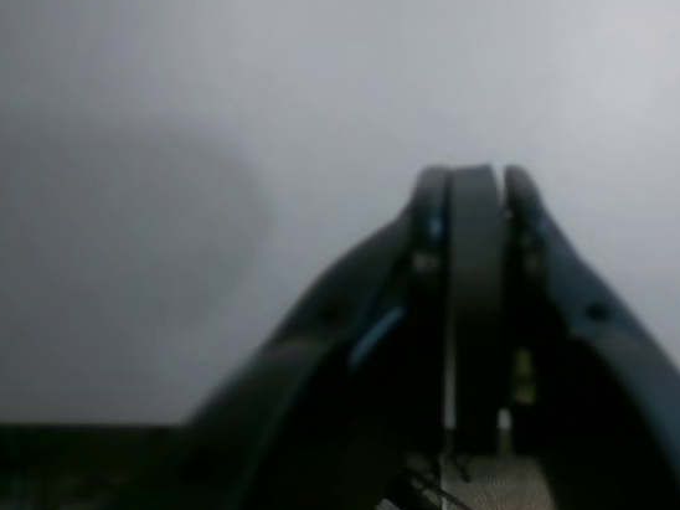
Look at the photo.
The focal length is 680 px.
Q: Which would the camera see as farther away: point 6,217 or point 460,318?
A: point 6,217
